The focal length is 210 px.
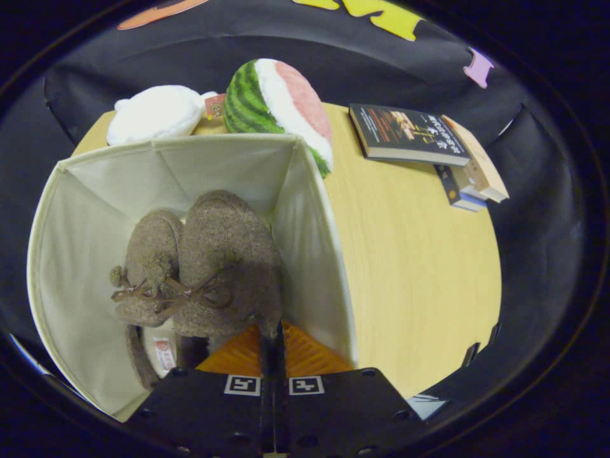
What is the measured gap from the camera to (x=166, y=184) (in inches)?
5.61

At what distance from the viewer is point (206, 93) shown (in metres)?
0.244

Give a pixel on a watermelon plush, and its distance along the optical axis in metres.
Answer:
[278,104], 0.198 metres

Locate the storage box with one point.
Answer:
(78, 254)

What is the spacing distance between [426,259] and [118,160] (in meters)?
0.445

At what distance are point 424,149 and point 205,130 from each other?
1.419 feet

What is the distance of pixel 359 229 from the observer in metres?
0.306

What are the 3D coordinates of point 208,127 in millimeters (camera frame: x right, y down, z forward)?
(-174, -223, 310)

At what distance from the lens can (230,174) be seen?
150mm

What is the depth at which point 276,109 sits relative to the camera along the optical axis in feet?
0.650

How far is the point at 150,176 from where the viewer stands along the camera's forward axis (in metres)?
0.127

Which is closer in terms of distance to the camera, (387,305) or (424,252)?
(387,305)

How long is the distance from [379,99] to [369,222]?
0.533 m

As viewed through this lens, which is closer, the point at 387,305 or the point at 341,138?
the point at 387,305

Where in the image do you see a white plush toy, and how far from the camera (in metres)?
(157,114), 0.184 metres

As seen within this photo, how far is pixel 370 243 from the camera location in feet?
0.991

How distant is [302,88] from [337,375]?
337 millimetres

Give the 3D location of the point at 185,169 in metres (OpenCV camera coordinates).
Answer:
(-0.090, -0.053, 0.131)

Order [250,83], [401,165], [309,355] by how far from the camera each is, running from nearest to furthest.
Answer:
[309,355] → [250,83] → [401,165]

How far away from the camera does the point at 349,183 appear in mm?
339

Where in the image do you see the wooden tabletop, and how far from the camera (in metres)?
(414, 254), 0.319 metres
